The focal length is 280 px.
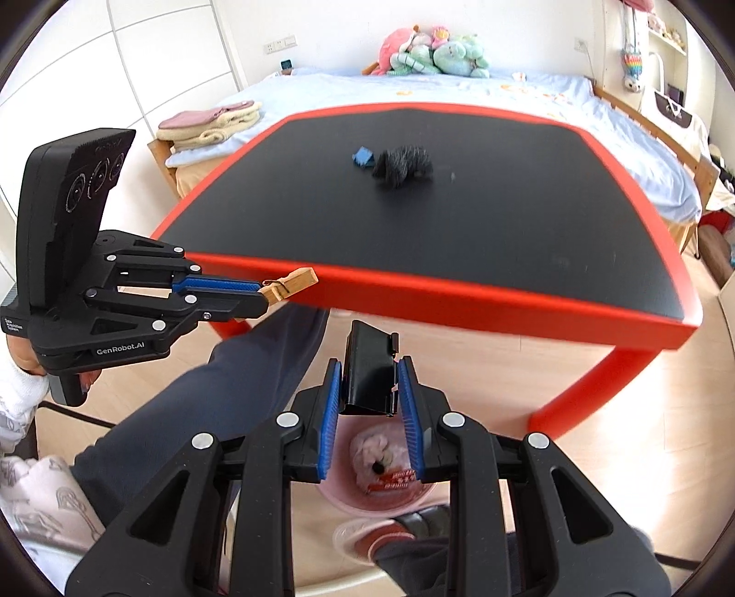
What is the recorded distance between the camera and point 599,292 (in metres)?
0.167

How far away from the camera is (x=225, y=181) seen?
15.37 inches

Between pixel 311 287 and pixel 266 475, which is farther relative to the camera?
pixel 311 287

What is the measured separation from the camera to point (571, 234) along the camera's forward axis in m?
0.208

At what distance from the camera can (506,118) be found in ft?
1.340

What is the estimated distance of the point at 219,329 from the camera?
48.9 centimetres

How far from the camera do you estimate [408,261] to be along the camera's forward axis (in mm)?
216

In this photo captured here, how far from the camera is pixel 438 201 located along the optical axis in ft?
0.851

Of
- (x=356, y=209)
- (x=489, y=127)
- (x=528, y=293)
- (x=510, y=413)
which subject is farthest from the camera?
(x=510, y=413)

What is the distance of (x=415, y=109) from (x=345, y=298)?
45.5 cm

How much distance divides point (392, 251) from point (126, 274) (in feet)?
0.652

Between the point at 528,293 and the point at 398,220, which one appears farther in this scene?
the point at 398,220

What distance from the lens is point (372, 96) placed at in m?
0.819

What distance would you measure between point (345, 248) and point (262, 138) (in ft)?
1.453

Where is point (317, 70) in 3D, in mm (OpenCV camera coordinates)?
(-315, -1434, 1327)

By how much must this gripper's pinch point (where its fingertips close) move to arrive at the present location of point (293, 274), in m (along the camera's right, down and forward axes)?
(-0.047, -0.051, 0.042)

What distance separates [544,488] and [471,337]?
673 mm

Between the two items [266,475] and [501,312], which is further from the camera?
[501,312]

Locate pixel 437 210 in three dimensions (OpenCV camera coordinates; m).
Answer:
(0.065, -0.083, 0.251)

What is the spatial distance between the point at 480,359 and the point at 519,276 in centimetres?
50.4

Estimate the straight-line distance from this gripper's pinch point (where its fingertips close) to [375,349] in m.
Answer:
0.014

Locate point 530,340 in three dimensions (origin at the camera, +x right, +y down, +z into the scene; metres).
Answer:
(0.422, 0.109, 0.639)

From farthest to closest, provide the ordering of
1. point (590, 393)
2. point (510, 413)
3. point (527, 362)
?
point (527, 362) → point (510, 413) → point (590, 393)

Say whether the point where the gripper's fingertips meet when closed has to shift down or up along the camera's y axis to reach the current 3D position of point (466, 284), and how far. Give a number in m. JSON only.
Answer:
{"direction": "up", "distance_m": 0.046}

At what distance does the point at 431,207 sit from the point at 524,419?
53.7 centimetres

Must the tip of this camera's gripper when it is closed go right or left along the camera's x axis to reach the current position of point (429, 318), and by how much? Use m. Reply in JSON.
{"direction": "right", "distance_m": 0.048}

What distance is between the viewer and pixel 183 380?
1.003 feet
